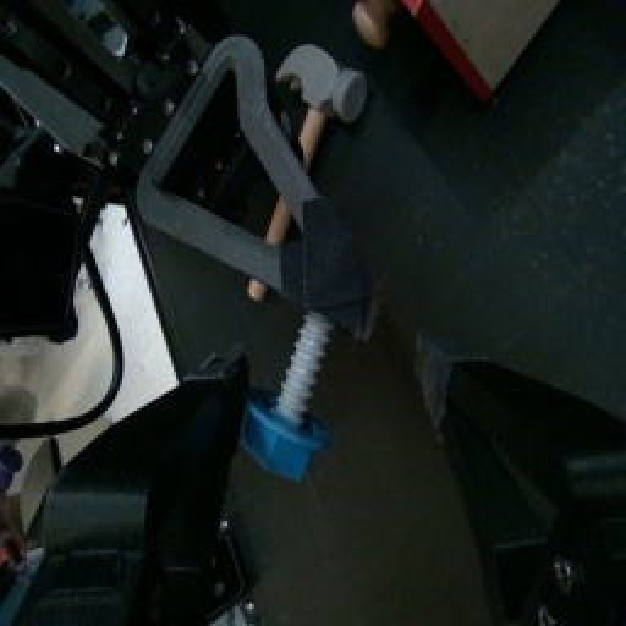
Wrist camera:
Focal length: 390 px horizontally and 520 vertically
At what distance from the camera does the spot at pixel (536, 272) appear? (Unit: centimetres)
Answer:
20.5 cm
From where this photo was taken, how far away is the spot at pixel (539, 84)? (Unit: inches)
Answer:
8.2 in
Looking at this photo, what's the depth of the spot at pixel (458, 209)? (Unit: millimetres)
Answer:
234 mm
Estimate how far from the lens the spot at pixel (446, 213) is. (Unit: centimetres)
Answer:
23.8 cm
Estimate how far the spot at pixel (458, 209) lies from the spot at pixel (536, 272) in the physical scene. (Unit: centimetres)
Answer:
5.3 cm
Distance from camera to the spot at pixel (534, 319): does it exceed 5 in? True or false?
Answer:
True
